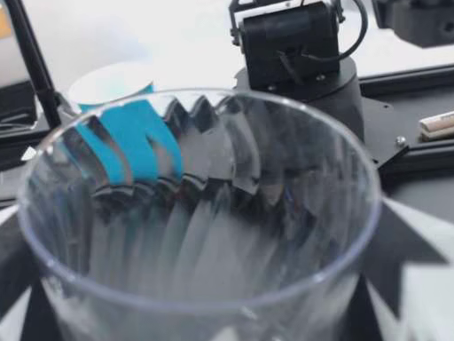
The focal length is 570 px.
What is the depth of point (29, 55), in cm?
69.7
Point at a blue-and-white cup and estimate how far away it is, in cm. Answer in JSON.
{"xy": [112, 85], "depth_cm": 62.8}
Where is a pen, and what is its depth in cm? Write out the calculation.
Position in the image: (449, 121)
Edges: (447, 113), (453, 135)
Span in pixels = sqrt((453 - 447)^2 + (135 - 113)^2) = 23 px
True span: about 2.4 cm
Distance from the camera = focal length * true span / span in pixels = 570 * 2.4 / 23 = 59.5 cm
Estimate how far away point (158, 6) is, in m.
0.783
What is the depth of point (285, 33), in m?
0.511
